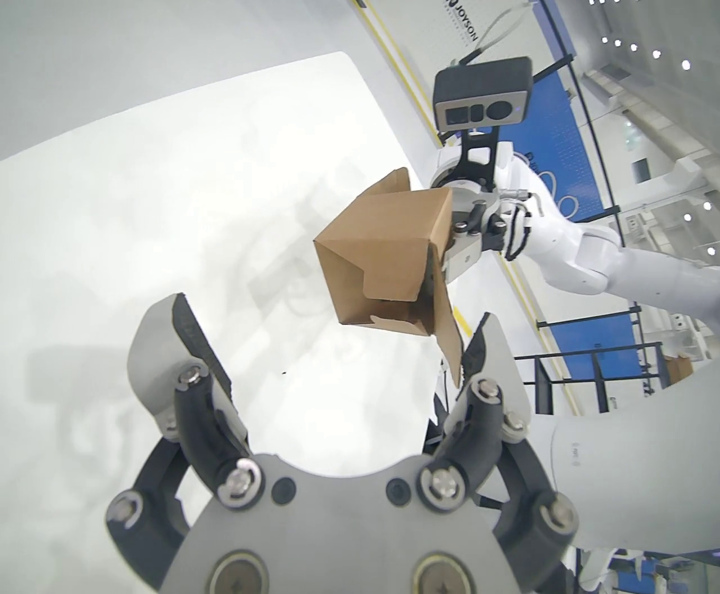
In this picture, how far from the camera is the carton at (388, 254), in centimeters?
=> Roughly 16.7 centimeters.
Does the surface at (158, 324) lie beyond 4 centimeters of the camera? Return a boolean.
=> True
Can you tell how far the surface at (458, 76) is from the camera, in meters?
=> Roughly 0.186 meters.
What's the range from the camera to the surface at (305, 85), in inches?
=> Roughly 16.8 inches.
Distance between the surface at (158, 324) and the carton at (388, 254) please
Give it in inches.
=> Roughly 5.0 inches.
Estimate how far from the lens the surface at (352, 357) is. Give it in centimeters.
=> Roughly 38.0 centimeters.
